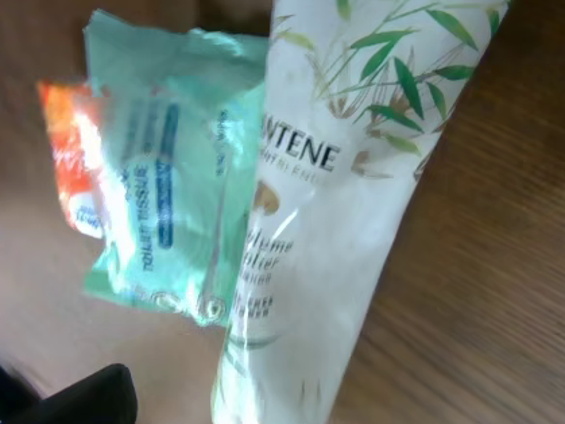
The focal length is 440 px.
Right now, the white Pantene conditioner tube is 8 centimetres from the gripper tips.
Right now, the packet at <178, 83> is 11 centimetres from the gripper tips.
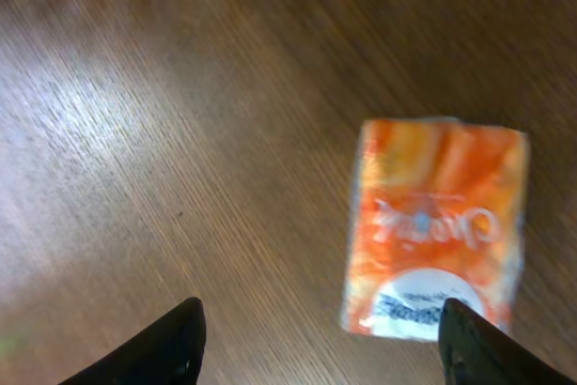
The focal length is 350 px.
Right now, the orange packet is 5 centimetres from the gripper tips.
